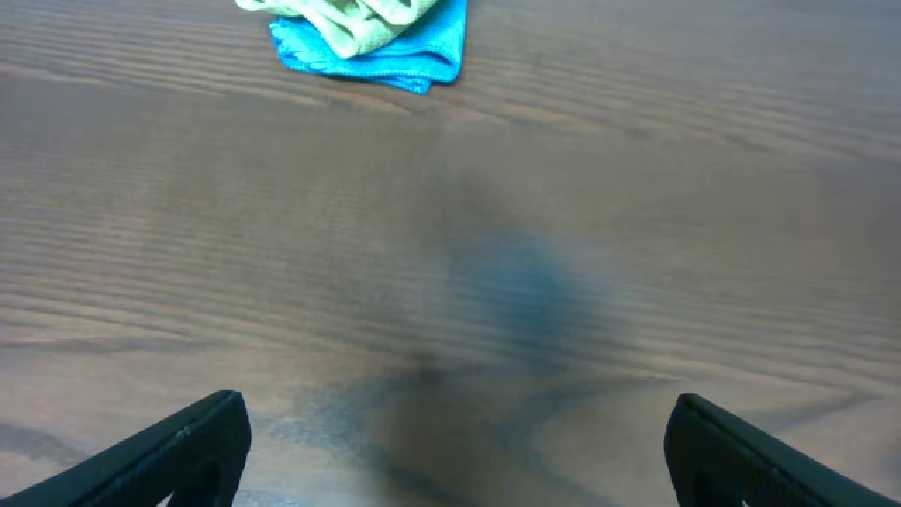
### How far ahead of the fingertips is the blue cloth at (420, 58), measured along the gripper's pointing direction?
approx. 0.295 m

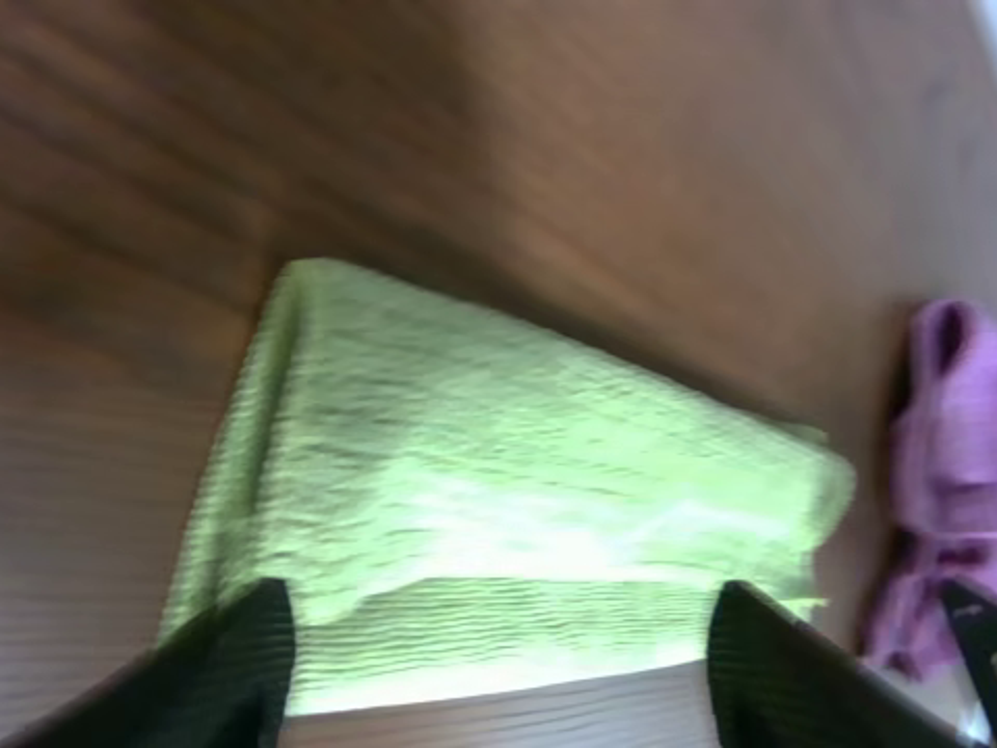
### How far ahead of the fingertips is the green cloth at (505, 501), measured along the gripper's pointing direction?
approx. 0.086 m

